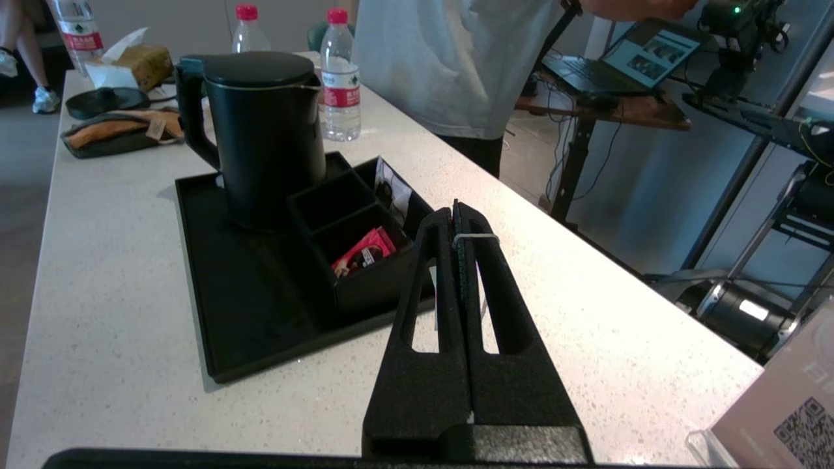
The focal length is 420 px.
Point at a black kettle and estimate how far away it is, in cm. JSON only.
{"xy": [262, 83], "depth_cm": 44.0}
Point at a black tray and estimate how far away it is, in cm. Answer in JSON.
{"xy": [279, 311], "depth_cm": 43.3}
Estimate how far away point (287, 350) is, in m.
0.378
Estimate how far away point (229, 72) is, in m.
0.456
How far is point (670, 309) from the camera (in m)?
0.467
